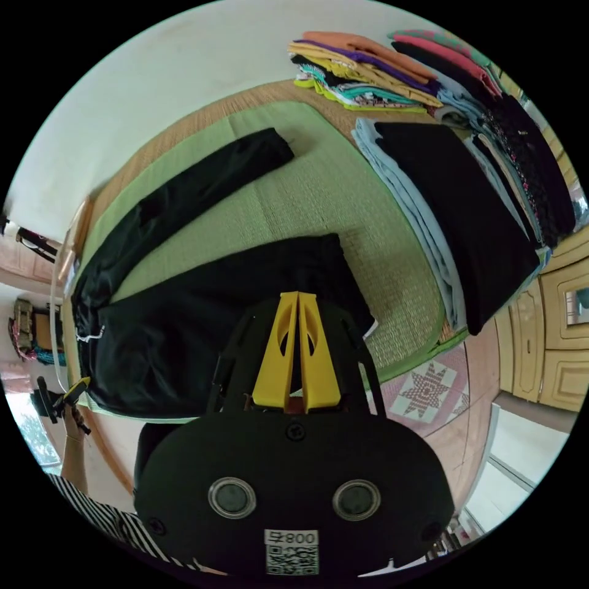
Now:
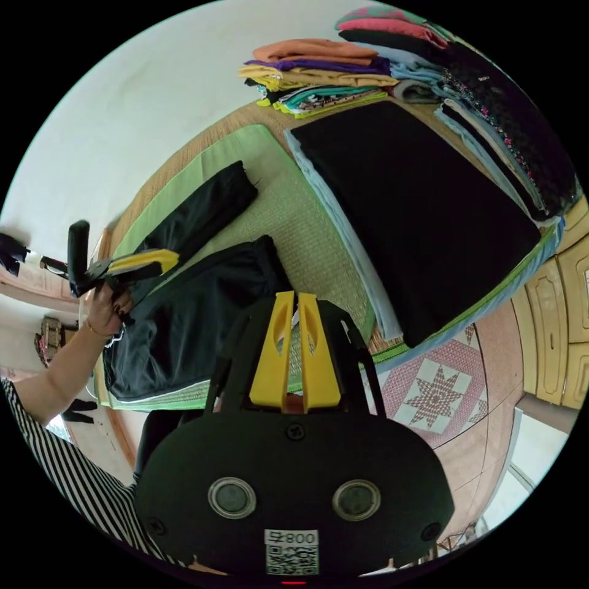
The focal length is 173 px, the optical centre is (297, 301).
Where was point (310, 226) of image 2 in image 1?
[388, 219]
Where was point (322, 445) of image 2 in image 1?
on the gripper
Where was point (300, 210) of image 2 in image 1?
[375, 201]
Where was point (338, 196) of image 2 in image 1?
[431, 201]
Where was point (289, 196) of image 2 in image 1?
[361, 183]
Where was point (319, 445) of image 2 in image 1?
on the gripper
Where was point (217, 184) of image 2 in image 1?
[265, 149]
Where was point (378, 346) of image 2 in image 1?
[446, 336]
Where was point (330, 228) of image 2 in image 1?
[406, 226]
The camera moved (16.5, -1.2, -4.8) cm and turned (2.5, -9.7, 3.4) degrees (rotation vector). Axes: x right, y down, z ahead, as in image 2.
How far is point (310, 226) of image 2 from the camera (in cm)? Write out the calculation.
Match in image 1: (388, 219)
Lens distortion: too large to triangulate
Depth by eye ≈ 27.7 cm
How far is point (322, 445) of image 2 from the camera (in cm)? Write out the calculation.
Match in image 1: it moves with the camera, so can't triangulate
Depth by eye ≈ 4.2 cm
